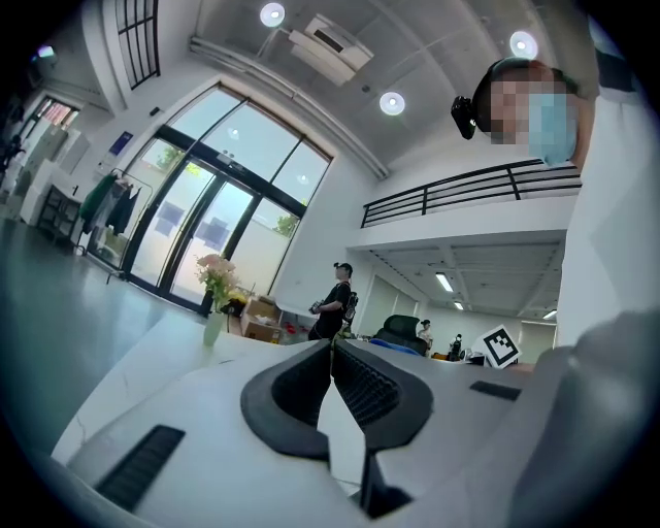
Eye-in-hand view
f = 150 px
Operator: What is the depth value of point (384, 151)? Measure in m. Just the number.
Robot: 4.01
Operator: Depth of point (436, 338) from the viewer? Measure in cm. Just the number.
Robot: 472
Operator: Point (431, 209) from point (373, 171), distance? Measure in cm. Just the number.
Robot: 219
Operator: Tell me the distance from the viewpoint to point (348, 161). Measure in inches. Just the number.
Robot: 147
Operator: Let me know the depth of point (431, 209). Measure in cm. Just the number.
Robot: 253
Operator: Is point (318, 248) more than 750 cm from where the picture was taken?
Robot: No
